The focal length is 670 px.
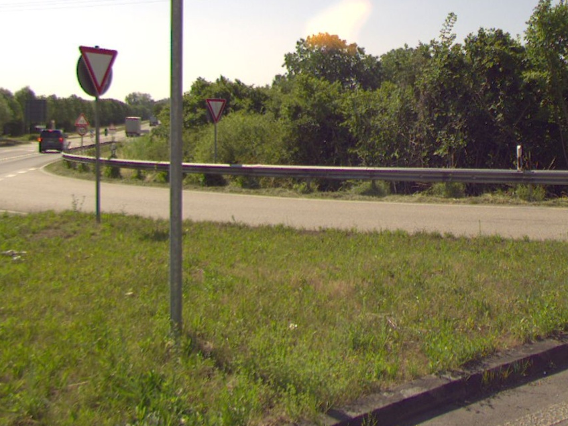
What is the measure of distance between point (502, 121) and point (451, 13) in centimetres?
396

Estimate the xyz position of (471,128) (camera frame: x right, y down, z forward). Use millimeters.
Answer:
(7009, -2992, 24072)

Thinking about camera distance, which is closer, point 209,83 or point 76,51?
point 76,51

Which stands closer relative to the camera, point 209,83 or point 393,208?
point 393,208

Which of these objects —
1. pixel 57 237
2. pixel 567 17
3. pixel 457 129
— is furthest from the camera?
pixel 457 129

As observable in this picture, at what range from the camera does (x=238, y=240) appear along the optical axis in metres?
9.05

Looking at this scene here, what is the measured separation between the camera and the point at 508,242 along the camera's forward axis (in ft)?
28.3

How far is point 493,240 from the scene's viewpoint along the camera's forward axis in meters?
8.73

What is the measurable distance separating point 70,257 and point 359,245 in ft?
11.0

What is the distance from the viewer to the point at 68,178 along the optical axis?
25.9 m

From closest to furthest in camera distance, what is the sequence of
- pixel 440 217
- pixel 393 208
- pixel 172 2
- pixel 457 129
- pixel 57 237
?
pixel 172 2 < pixel 57 237 < pixel 440 217 < pixel 393 208 < pixel 457 129

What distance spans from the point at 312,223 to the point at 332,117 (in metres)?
16.7

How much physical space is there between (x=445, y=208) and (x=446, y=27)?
9.53m

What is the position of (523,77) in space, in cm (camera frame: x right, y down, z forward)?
(798, -430, 2111)

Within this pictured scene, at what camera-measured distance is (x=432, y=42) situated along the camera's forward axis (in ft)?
76.9

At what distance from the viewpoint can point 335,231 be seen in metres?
9.68

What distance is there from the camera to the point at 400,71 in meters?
24.2

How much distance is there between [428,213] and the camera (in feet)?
43.2

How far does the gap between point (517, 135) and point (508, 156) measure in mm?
1152

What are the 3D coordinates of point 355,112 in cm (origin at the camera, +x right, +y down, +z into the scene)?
(262, -354, 2412)

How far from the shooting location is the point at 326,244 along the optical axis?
8.68 m

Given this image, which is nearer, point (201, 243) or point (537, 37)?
point (201, 243)

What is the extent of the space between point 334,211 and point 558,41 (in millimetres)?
10835
